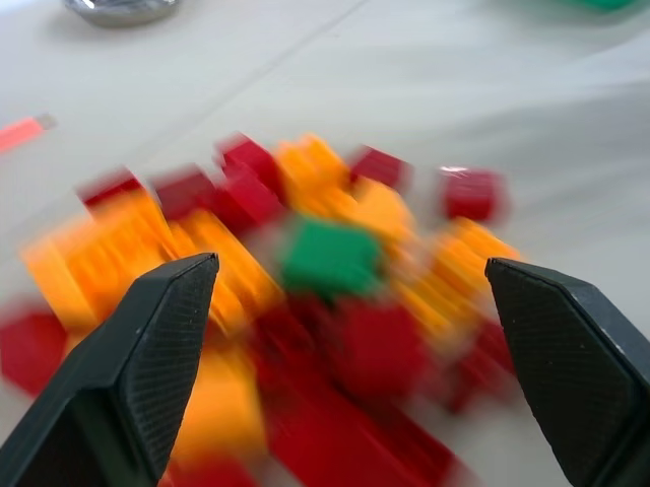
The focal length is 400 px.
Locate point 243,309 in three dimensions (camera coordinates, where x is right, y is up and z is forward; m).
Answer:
(-0.033, -0.026, 0.161)

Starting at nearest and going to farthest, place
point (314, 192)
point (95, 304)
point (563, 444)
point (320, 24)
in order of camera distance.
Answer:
1. point (563, 444)
2. point (95, 304)
3. point (314, 192)
4. point (320, 24)

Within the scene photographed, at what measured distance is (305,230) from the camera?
7.18 inches

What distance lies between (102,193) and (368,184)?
5.57 inches

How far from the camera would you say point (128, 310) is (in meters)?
0.07

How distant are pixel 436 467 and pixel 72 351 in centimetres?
11.1

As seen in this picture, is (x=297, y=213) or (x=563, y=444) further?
(x=297, y=213)

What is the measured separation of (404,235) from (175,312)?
13.2 cm

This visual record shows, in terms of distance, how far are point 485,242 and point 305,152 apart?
0.341ft

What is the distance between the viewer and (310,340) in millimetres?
162

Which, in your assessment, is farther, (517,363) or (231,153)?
(231,153)

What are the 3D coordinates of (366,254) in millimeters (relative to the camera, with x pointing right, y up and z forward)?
(17, -4, 170)

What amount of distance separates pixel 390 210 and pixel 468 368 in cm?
8.6

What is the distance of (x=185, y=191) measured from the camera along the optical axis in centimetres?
20.6

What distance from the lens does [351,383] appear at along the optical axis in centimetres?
14.0

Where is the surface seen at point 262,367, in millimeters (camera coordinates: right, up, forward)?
(-24, -48, 155)

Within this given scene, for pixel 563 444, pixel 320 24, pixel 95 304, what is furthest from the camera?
pixel 320 24

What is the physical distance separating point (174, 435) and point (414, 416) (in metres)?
0.10

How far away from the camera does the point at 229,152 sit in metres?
0.23

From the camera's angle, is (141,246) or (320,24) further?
(320,24)

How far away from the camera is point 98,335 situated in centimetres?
6.4

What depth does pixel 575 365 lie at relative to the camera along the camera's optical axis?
0.07m

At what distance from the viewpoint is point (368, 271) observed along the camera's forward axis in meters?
0.17
